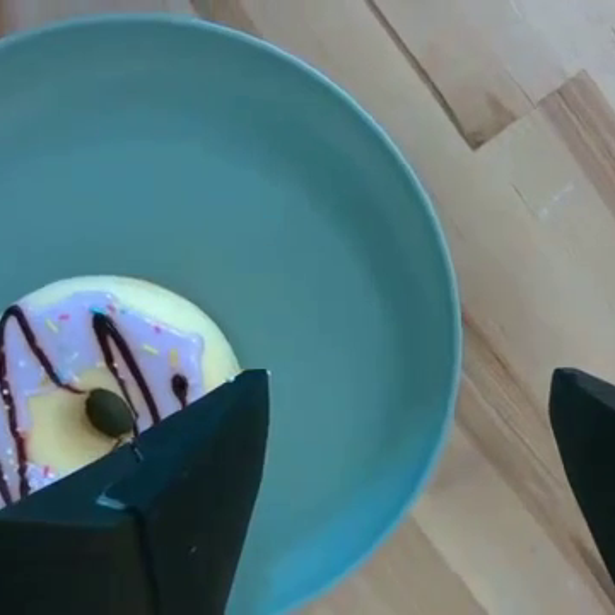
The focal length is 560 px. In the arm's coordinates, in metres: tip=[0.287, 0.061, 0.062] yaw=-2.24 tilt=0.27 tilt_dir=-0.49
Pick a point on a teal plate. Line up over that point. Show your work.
Teal plate: at (323, 224)
Spot straight below the gripper: (414, 347)
Error right in the picture ≈ -0.029 m
Error up in the picture ≈ 0.037 m
Picture right, in the arm's axes = (cos(yaw), sin(yaw)) = (cos(-2.24), sin(-2.24)) = (-0.620, -0.784)
Picture up, in the arm's axes = (-sin(yaw), cos(yaw)) = (0.784, -0.620)
Move = error right × picture right + error up × picture up = -0.029 × (-0.620, -0.784) + 0.037 × (0.784, -0.620) = (0.047, 0.000) m
New position = tip + move = (0.287, 0.061) + (0.047, 0.000) = (0.334, 0.061) m
Length of the move = √(0.047² + 0.000²) = 0.047 m
Lined up already (within 0.02 m)? 0.047 ≥ 0.02, so no
